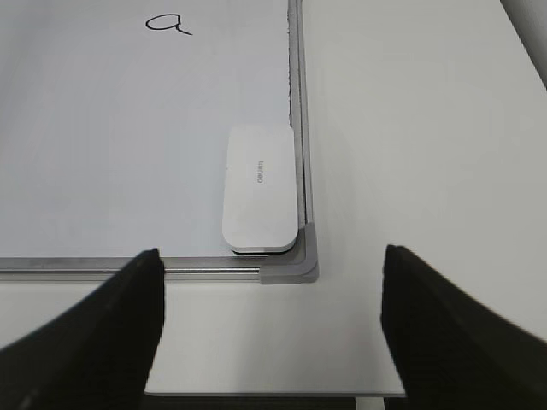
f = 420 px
In this picture, how far from the camera is the eraser at (258,189)?
[A] 243 mm
[B] 170 mm
[C] 119 mm
[D] 346 mm
[D]
For the eraser at (258,189), what's the left/right correction for the gripper, in millimetres? Roughly is fine.
Left by 7 mm
